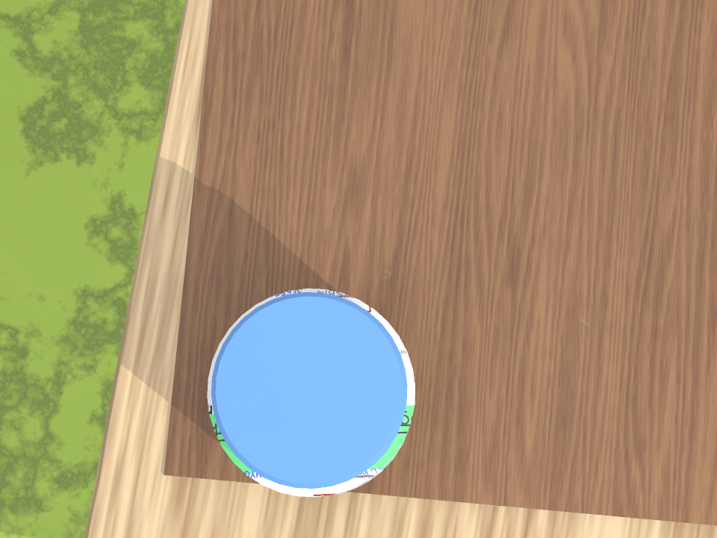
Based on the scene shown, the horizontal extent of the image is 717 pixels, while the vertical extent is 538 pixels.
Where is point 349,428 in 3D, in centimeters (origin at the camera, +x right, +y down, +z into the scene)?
(-0.4, 6.5, 72.7)

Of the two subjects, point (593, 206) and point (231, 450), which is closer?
point (231, 450)

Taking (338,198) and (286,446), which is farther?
(338,198)

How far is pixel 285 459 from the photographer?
726 mm

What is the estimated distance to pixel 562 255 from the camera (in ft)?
2.725

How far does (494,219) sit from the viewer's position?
32.81 inches

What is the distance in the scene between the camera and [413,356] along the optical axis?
0.826 m

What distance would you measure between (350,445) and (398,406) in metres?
0.025

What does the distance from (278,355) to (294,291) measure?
0.035 meters

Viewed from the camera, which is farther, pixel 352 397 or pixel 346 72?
pixel 346 72

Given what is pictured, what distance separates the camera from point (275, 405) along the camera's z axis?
728 millimetres

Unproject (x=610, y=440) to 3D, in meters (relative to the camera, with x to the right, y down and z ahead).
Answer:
(0.117, 0.079, 0.820)

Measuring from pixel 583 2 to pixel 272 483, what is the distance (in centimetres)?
27.9

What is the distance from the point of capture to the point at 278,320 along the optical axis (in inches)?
28.85

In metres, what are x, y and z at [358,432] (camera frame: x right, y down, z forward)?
(0.000, 0.067, 0.727)

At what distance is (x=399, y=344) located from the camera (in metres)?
0.749

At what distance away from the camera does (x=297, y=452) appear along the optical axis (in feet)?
2.382

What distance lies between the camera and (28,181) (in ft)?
4.830

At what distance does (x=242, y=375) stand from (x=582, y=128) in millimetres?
218

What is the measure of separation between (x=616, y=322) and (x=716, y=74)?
5.03 inches

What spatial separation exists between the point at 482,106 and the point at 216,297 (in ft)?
0.508
